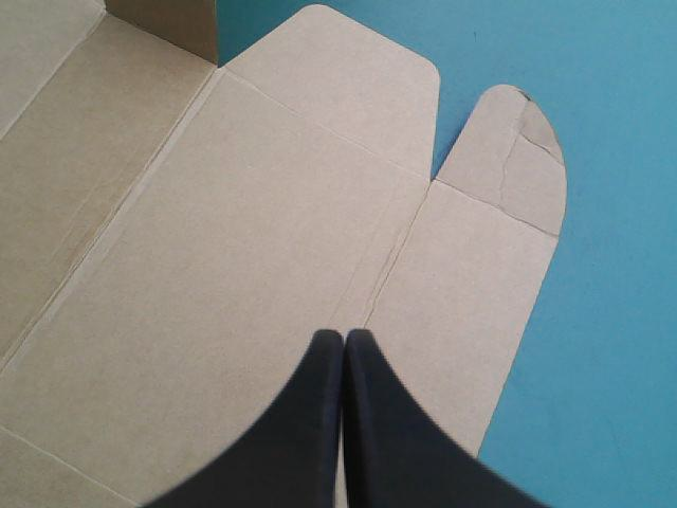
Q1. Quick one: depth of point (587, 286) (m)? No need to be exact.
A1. 0.38

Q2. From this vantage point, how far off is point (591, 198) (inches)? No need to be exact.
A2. 16

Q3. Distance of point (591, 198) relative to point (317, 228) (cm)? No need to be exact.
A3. 21

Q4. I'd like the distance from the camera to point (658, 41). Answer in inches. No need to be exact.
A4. 18

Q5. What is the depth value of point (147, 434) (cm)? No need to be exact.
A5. 31

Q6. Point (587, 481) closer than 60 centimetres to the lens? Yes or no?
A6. yes

